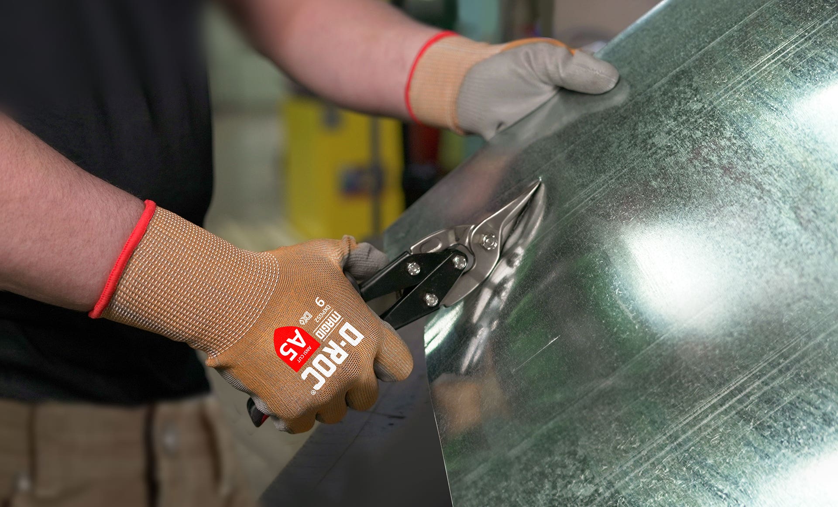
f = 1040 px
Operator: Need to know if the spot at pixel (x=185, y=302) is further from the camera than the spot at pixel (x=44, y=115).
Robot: No.
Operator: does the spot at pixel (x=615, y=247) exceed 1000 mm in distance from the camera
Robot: No.
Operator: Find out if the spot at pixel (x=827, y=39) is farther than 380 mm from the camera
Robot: Yes.
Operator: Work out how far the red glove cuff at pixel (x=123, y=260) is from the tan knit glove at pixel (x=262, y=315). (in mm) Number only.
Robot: 96
